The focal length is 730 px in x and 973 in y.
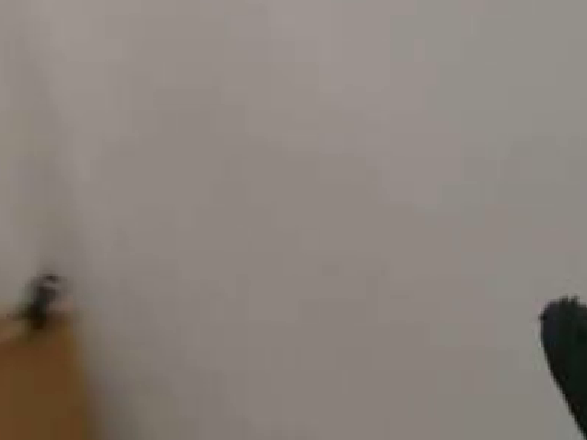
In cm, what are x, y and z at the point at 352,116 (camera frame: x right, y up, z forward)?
(5.2, 7.2, 70.8)

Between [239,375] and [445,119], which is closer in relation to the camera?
[445,119]

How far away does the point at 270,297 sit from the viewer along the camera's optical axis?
2.516 feet

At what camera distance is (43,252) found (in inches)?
35.68

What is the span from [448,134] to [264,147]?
183 millimetres

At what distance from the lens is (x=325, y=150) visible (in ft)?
2.370

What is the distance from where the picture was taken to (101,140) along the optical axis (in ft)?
2.771

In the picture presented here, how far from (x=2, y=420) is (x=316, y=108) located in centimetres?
39.0

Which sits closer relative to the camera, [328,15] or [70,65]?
[328,15]

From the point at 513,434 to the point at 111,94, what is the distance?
50.5 centimetres

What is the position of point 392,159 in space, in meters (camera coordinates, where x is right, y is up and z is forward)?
(0.087, 0.040, 0.695)

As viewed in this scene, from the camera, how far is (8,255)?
936mm

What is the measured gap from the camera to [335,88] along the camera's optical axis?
71.1 centimetres

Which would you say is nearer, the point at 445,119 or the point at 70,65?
the point at 445,119

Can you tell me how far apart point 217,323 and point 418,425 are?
0.232 m

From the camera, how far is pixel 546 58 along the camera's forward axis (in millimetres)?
630

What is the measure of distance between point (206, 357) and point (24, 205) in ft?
0.997

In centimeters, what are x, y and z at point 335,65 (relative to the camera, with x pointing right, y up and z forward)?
(3.6, 10.8, 70.9)

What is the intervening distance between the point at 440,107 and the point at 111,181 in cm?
38.5

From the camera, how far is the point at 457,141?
0.667 metres

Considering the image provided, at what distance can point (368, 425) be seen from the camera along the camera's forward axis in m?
0.733
